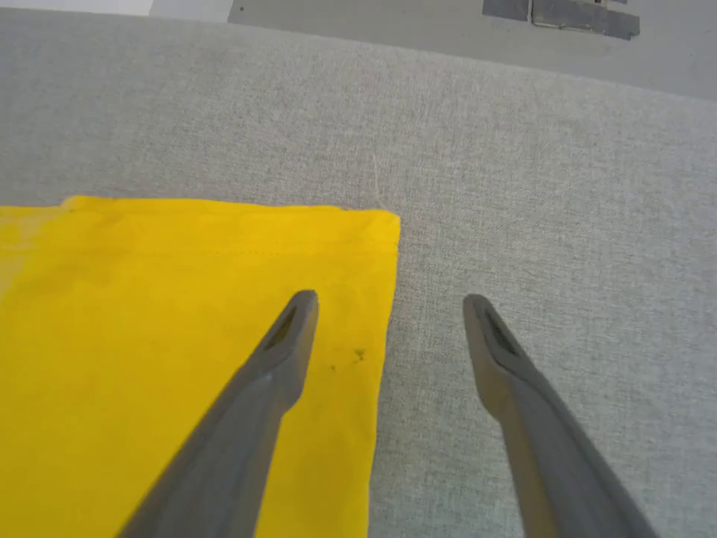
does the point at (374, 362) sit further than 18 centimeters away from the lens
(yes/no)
no
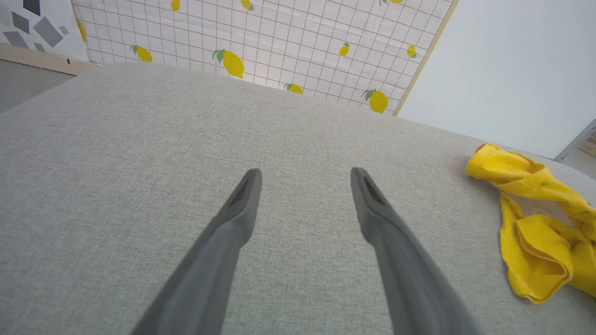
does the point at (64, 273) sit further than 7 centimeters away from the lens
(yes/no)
yes
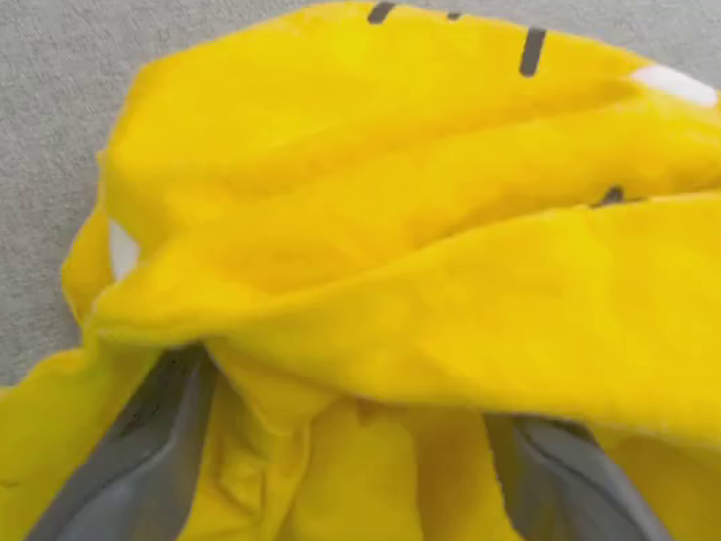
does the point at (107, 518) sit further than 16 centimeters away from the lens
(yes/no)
no
